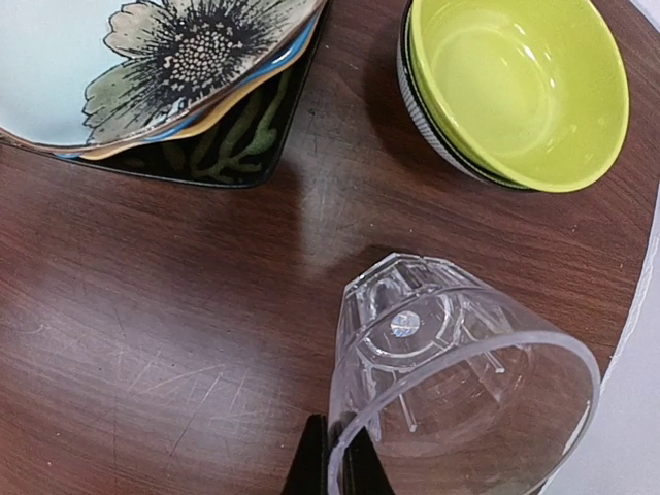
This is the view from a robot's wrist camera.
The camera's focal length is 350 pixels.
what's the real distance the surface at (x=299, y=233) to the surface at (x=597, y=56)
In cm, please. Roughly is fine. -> They're about 18 cm apart.
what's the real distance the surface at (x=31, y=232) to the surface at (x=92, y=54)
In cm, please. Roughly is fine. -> They're about 12 cm apart.
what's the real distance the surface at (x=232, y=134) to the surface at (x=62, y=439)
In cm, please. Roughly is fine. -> They're about 24 cm apart.
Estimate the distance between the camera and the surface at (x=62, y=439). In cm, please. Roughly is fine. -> It's about 17 cm away.
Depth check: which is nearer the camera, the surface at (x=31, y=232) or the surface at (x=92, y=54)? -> Should be the surface at (x=92, y=54).
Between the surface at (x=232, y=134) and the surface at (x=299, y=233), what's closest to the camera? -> The surface at (x=232, y=134), by the look of it.
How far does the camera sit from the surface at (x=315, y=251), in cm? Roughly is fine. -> Roughly 18 cm from the viewpoint.
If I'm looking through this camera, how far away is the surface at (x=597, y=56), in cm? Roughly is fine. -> I'd estimate 12 cm.
